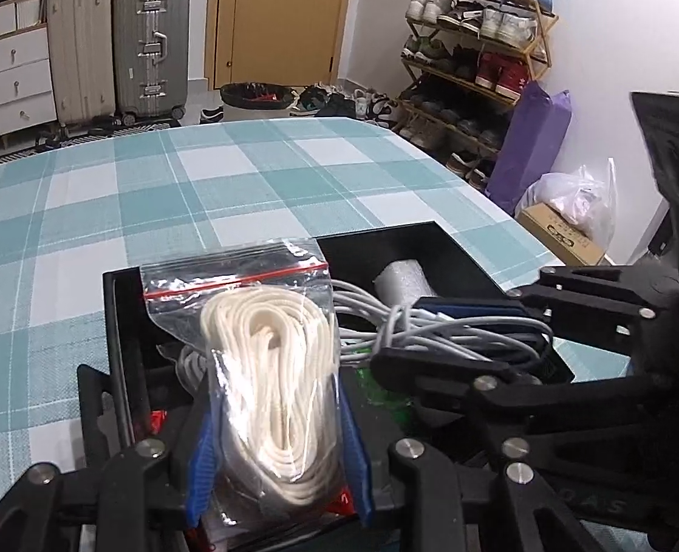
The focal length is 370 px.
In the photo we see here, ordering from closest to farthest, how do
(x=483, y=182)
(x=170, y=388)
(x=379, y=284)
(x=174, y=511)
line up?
1. (x=174, y=511)
2. (x=170, y=388)
3. (x=379, y=284)
4. (x=483, y=182)

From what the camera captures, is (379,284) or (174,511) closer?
(174,511)

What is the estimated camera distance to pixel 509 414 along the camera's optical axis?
9.8cm

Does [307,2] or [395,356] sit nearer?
[395,356]

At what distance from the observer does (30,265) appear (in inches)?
8.29

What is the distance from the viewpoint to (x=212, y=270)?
0.139 metres

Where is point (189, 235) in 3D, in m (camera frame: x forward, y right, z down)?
(0.274, -0.117, -0.032)

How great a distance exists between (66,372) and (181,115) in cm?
176.9

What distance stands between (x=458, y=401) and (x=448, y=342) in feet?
0.111

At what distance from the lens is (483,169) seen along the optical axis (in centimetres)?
146.5

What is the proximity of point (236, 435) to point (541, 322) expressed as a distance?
12.8 cm

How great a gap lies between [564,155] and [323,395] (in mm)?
1573

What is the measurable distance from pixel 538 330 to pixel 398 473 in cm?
10.2

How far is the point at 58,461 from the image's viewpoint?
0.126 meters

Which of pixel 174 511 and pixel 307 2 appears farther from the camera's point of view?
pixel 307 2

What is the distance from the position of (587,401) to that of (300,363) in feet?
0.307

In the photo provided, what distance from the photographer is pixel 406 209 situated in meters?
0.371

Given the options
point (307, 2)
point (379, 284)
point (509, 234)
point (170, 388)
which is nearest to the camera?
point (170, 388)

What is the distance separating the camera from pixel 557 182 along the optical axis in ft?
3.999

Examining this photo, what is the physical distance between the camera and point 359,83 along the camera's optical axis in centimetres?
230.3

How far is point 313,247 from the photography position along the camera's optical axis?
0.160 metres

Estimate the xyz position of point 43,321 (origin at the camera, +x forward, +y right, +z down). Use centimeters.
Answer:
(18.1, -18.6, 2.9)

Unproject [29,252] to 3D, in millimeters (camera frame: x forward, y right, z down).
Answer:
(219, -242, -20)
